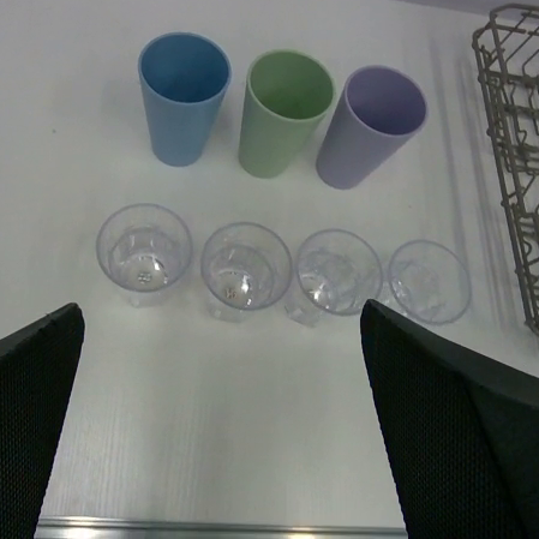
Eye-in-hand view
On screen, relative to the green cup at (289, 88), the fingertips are lower.
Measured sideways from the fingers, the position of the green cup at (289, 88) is 0.073 metres to the right.
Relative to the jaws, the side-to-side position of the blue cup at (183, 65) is 0.038 metres to the left.
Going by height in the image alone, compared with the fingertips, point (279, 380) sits lower.
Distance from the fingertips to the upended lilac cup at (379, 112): 0.440 metres.
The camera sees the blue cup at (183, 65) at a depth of 0.480 metres.
